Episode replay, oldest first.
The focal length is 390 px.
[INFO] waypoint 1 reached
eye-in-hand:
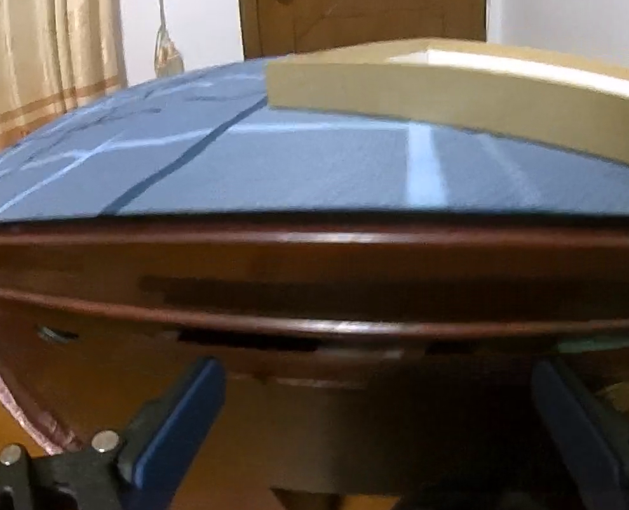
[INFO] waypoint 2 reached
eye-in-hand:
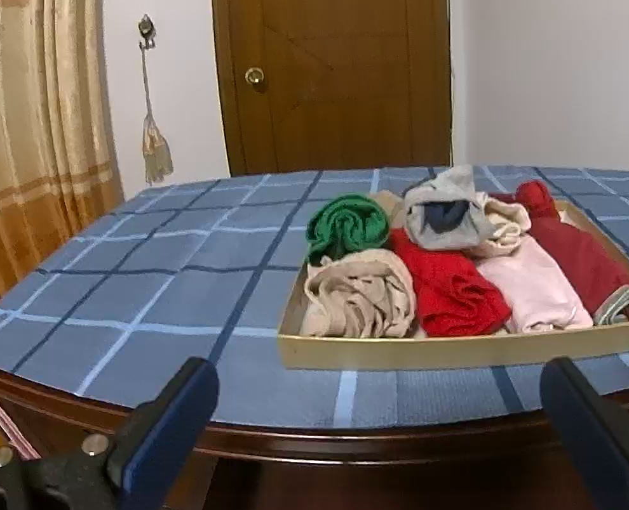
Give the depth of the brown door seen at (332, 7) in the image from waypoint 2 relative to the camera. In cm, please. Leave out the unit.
121.3
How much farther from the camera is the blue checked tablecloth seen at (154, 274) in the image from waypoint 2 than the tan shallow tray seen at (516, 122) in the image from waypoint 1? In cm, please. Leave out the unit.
28.2
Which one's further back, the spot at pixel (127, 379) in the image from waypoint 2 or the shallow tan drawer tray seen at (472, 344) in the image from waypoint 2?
spot at pixel (127, 379) in the image from waypoint 2
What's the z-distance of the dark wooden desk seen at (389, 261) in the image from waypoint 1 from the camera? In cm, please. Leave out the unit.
10.0
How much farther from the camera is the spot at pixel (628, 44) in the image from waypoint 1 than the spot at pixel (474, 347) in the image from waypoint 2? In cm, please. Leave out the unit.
40.1
